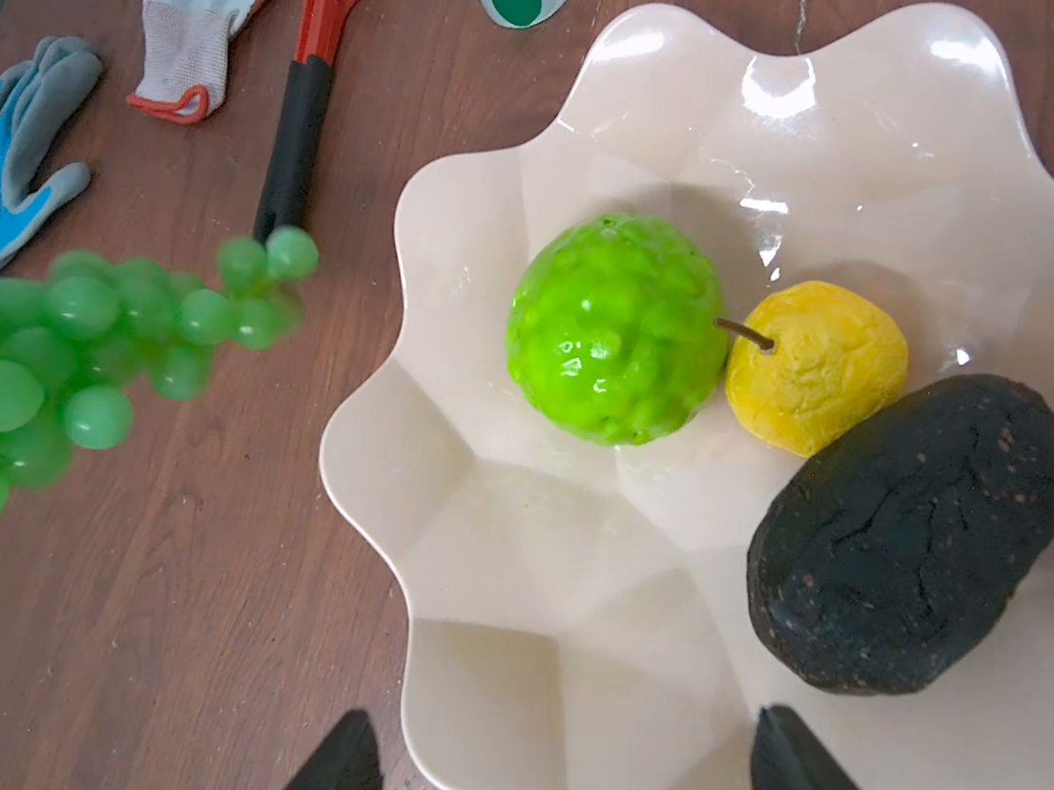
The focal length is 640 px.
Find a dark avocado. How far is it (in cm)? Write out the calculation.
Pixel: (903, 532)
Endpoints: (783, 661), (1044, 400)
Size in the image = √((1044 - 783)² + (661 - 400)²) = 369 px
True size ≈ 8.8 cm
Depth = focal length × true size / size in the image = 640 × 8.8 / 369 = 15.3 cm
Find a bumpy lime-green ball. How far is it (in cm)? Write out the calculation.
Pixel: (617, 346)
Endpoints: (548, 416), (692, 243)
Size in the image = √((692 - 548)² + (416 - 243)²) = 225 px
True size ≈ 6.8 cm
Depth = focal length × true size / size in the image = 640 × 6.8 / 225 = 19.3 cm
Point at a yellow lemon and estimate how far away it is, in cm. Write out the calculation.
Pixel: (808, 389)
Endpoints: (734, 412), (884, 312)
Size in the image = √((884 - 734)² + (412 - 312)²) = 180 px
True size ≈ 5.2 cm
Depth = focal length × true size / size in the image = 640 × 5.2 / 180 = 18.5 cm
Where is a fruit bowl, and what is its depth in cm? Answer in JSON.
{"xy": [846, 163], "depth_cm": 21.7}
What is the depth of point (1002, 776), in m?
0.152
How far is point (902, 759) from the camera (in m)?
0.167
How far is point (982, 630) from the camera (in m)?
0.151
